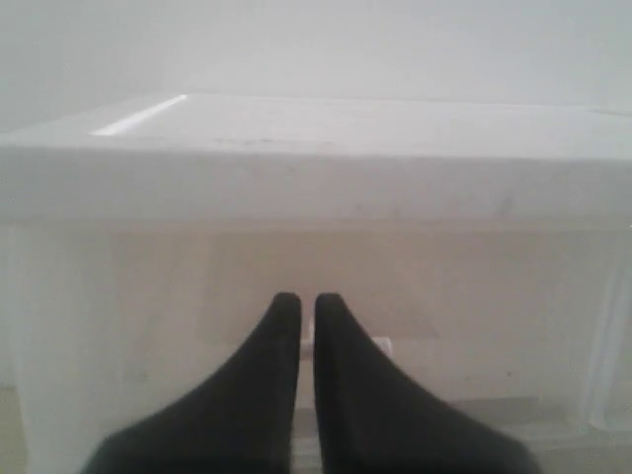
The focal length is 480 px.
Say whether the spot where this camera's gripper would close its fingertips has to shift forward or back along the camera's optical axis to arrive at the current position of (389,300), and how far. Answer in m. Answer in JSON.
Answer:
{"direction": "forward", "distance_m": 0.029}

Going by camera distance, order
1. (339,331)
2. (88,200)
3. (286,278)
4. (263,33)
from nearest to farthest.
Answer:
(339,331) → (88,200) → (286,278) → (263,33)

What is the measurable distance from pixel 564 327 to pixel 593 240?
0.03 metres

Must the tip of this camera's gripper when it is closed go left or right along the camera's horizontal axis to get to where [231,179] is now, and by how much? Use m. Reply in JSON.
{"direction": "left", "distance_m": 0.022}

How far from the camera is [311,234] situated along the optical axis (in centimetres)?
13.4

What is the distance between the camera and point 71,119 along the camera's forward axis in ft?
1.10

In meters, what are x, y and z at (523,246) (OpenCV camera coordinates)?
(0.063, 0.009, 0.147)

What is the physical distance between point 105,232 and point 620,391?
17.2cm

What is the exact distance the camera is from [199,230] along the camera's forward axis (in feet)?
0.42

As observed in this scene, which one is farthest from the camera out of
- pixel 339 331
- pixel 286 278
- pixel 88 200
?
pixel 286 278

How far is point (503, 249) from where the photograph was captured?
0.15 metres

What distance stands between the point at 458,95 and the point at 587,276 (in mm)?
243

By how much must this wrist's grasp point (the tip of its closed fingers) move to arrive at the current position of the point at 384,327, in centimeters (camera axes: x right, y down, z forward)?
(2.0, 0.3, 3.2)

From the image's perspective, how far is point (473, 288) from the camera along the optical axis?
151 millimetres

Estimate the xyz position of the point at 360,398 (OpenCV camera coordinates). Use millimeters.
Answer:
(7, 26, 69)

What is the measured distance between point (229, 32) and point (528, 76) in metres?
0.22

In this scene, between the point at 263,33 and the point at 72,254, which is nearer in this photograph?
the point at 72,254

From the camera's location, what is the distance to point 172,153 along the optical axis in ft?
0.38

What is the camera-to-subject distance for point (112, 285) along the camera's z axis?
0.459 feet

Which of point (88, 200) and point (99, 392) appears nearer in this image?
point (88, 200)

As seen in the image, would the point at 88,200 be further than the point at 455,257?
No

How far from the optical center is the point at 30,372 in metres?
0.14

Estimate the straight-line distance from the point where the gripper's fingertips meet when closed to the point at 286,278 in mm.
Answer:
28

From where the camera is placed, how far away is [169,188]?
0.12 metres

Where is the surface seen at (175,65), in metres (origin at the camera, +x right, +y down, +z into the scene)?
(-0.096, -0.103, 0.337)

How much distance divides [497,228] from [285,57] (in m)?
0.24

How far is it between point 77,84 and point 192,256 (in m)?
0.25
